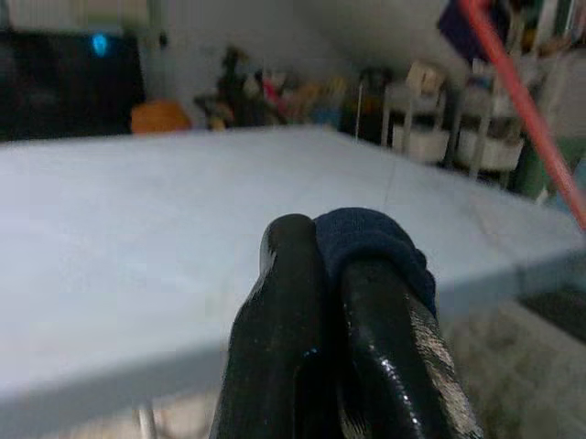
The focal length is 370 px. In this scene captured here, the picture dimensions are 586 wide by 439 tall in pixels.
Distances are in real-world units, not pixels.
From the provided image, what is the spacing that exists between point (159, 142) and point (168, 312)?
2.236 ft

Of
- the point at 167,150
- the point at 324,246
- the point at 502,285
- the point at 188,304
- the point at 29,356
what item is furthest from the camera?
the point at 167,150

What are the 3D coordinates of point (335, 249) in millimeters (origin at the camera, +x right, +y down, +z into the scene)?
(8, 6, 73)

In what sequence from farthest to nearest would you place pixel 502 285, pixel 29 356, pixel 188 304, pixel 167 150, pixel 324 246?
pixel 167 150 → pixel 502 285 → pixel 188 304 → pixel 29 356 → pixel 324 246

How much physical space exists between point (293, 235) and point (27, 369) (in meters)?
0.200

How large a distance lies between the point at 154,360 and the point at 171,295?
6.2 cm

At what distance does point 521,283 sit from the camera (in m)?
0.337

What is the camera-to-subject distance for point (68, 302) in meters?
0.252

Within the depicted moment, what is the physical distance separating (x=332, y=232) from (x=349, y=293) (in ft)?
0.057

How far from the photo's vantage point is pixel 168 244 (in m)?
0.340

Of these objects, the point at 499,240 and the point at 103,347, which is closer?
the point at 103,347

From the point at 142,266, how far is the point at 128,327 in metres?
0.078

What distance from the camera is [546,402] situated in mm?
1139

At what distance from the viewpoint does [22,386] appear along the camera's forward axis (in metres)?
0.188

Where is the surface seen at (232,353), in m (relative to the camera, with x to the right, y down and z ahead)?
(-0.011, 0.022, 0.061)

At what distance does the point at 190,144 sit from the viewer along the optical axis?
32.87 inches

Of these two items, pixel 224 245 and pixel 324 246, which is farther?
pixel 224 245

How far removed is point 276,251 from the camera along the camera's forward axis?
7.5cm

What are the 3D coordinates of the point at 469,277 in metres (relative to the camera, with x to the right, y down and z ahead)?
(0.143, 0.050, 0.310)

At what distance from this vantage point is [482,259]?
34.1 centimetres

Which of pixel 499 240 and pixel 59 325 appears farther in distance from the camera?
pixel 499 240

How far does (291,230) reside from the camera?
80 millimetres

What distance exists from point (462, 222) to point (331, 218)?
385 mm
